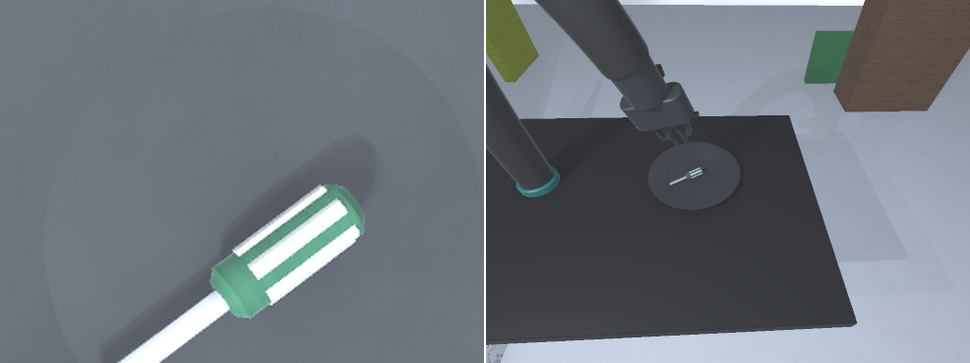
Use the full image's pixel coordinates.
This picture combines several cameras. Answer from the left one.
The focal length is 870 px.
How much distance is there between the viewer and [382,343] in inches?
10.19

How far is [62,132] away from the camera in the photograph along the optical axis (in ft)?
0.766

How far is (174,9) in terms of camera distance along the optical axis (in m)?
0.239

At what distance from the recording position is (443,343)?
26.4 cm

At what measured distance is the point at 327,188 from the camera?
239 mm

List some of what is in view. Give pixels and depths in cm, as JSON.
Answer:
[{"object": "plate", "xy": [172, 134], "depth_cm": 24.1}, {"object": "screwdriver", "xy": [252, 277], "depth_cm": 22.9}]
